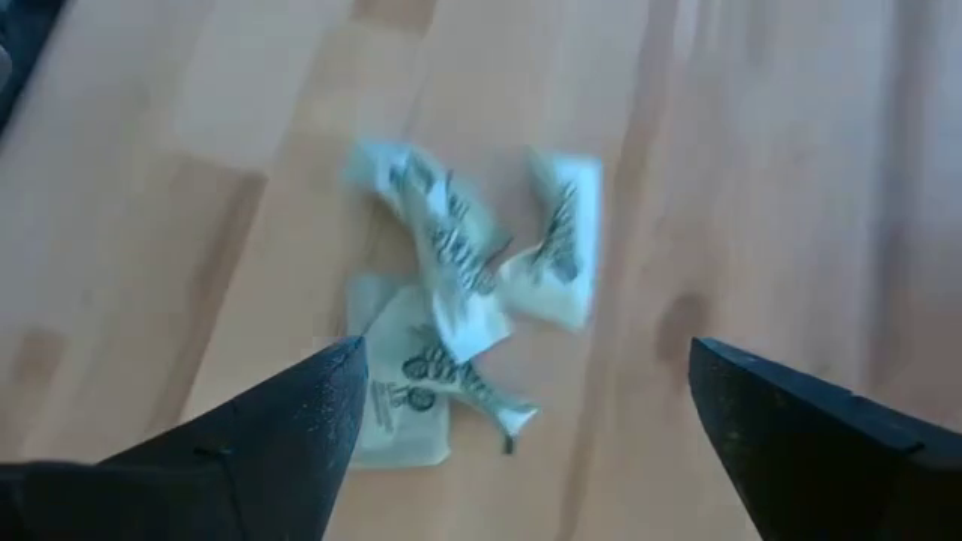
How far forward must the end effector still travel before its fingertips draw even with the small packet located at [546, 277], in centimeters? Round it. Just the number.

6

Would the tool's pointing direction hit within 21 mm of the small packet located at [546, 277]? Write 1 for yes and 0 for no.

1

